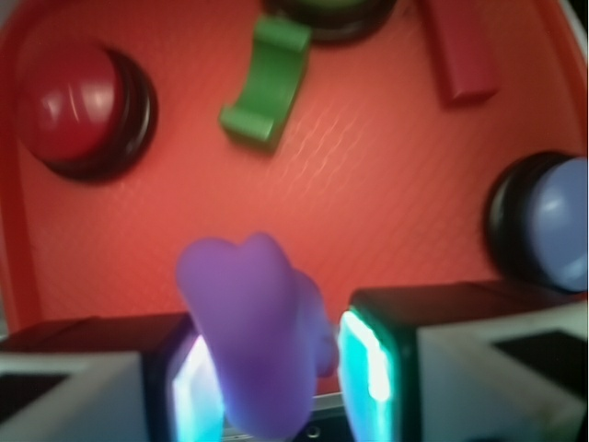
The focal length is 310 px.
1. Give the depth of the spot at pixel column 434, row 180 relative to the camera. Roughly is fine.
About 0.18 metres
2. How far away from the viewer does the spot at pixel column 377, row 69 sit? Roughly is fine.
About 0.18 metres
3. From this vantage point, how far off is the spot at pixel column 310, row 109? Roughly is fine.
About 0.18 metres
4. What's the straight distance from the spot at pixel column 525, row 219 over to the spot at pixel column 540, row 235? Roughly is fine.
About 0.01 metres
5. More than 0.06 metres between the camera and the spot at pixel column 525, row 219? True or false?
True
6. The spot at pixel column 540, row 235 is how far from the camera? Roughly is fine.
About 0.14 metres
